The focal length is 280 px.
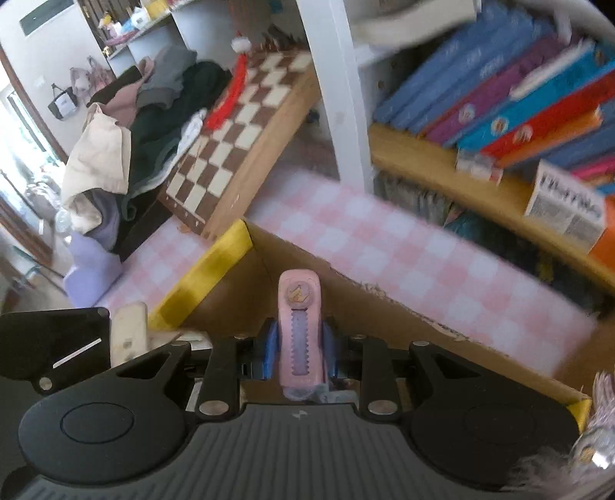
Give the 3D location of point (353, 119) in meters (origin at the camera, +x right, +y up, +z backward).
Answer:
(0.058, 0.142, -0.271)

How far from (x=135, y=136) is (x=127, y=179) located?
72 millimetres

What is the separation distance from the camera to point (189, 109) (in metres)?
0.403

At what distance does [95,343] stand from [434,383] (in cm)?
15.4

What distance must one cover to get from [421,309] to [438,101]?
226 millimetres

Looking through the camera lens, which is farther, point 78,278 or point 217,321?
point 78,278

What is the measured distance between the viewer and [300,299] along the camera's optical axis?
141mm

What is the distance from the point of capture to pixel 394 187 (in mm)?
370

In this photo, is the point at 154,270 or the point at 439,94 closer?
the point at 439,94

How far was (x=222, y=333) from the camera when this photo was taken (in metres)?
0.215

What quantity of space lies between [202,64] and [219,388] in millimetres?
544

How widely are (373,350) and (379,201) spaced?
262 mm

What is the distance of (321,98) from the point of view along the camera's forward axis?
332 mm

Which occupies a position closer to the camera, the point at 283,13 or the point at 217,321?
the point at 217,321

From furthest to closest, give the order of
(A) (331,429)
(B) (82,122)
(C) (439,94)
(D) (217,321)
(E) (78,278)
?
(B) (82,122) → (E) (78,278) → (C) (439,94) → (D) (217,321) → (A) (331,429)

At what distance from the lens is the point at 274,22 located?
0.514m

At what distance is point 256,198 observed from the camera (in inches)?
14.86

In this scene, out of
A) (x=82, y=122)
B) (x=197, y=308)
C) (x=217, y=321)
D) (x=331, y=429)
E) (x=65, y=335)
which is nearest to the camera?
(x=331, y=429)

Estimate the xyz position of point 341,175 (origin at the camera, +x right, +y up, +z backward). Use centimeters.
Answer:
(5.5, 10.0, -34.7)

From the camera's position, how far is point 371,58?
0.235 m

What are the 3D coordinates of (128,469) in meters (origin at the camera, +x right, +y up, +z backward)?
(-0.030, -0.037, -0.033)

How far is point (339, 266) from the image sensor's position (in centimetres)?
28.4

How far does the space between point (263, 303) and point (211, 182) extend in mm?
160
